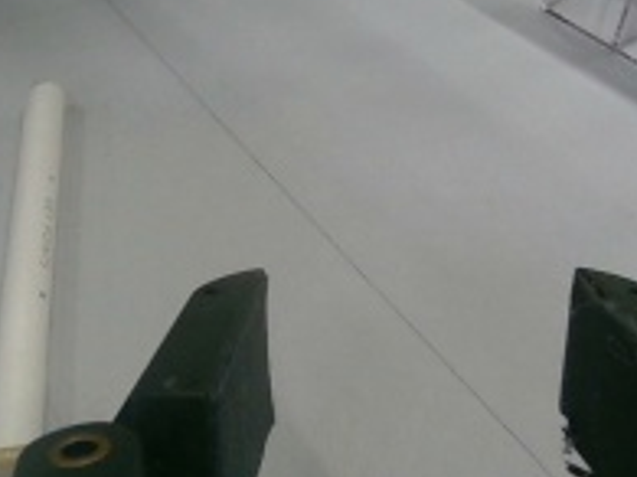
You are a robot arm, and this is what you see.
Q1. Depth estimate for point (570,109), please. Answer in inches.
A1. 10.6 inches

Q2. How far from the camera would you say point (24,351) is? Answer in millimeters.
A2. 180 millimeters

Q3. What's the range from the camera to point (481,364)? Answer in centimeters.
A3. 18.9 centimeters

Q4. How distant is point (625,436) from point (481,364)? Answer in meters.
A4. 0.109 meters

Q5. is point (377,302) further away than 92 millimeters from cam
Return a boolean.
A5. True

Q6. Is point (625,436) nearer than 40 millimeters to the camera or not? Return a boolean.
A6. False

